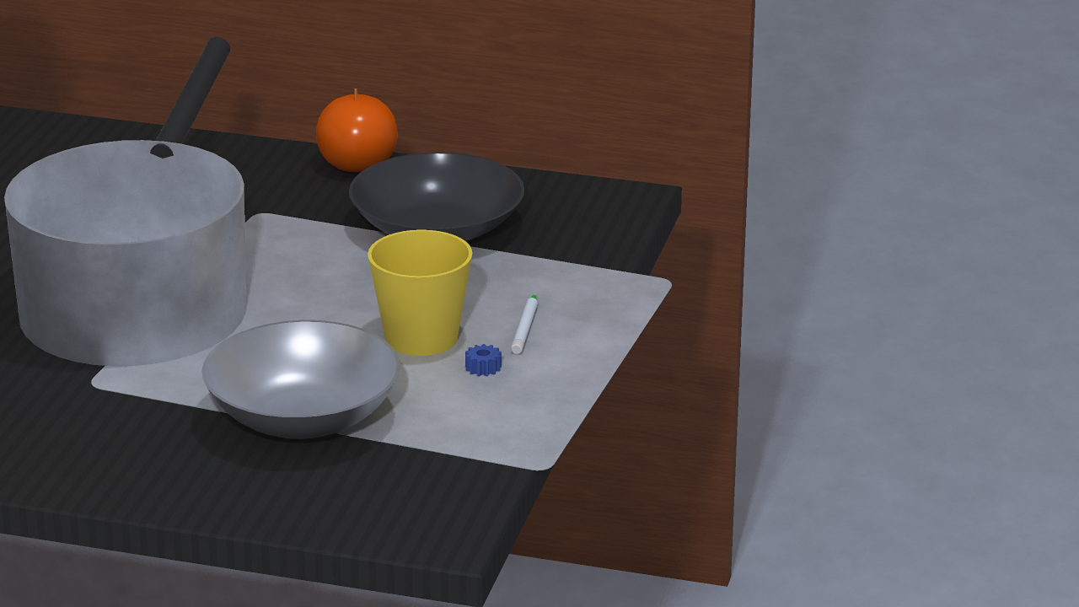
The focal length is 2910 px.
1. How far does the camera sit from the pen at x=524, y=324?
2.46 m
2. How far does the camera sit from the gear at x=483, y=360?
2.40 m
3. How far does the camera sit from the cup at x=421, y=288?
2.39 m
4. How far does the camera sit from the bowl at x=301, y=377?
2.38 m
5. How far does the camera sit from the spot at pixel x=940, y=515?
3.37 m
